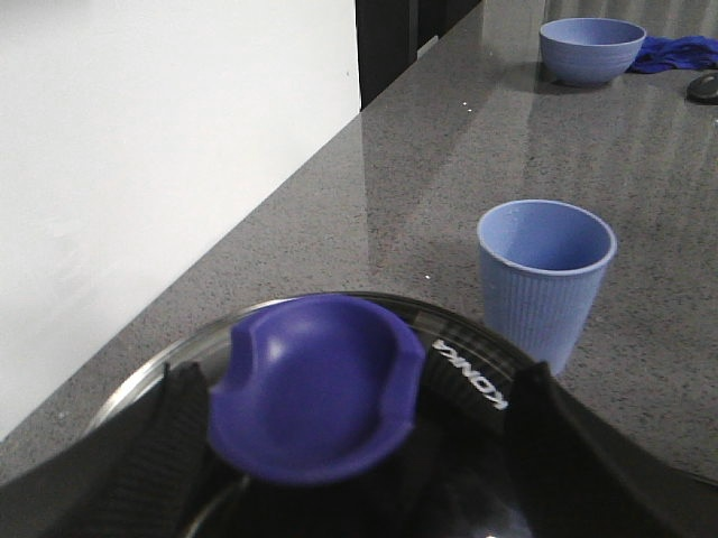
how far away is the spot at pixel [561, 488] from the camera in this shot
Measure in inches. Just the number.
3.5
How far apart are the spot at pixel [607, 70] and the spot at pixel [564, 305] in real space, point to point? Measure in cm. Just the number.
56.9
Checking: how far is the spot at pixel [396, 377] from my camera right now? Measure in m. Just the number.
0.150
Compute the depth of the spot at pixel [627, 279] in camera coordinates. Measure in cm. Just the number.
47.0
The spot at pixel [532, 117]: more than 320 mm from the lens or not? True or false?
true
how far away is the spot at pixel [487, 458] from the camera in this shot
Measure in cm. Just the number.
17.0
